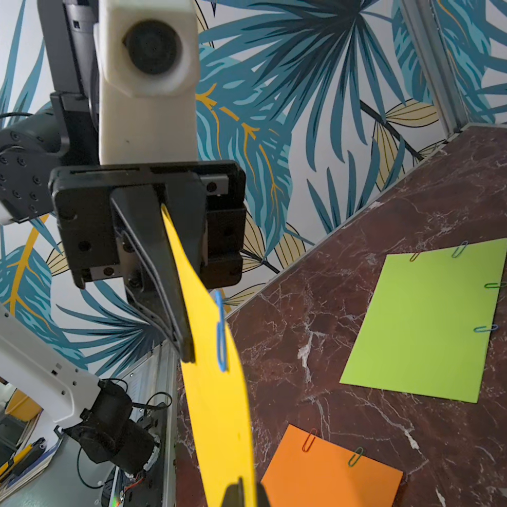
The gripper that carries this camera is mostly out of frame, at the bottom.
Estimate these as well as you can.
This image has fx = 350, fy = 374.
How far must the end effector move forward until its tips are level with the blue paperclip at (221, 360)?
1.7cm.
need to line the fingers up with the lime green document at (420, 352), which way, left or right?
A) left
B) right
B) right
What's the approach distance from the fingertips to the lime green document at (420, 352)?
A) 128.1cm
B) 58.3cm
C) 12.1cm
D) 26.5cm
D) 26.5cm
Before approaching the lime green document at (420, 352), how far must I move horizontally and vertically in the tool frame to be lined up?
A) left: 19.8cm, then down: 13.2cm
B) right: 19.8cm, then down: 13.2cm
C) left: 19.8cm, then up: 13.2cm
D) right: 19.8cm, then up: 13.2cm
B) right: 19.8cm, then down: 13.2cm
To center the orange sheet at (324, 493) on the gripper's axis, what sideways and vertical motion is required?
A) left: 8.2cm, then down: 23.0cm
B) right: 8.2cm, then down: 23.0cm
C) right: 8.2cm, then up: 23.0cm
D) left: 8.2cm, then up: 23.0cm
B) right: 8.2cm, then down: 23.0cm
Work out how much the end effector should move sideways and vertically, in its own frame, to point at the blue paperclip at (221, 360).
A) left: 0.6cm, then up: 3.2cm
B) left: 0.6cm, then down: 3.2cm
A) left: 0.6cm, then up: 3.2cm
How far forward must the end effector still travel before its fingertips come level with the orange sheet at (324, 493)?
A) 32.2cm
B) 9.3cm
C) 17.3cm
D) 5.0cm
C) 17.3cm
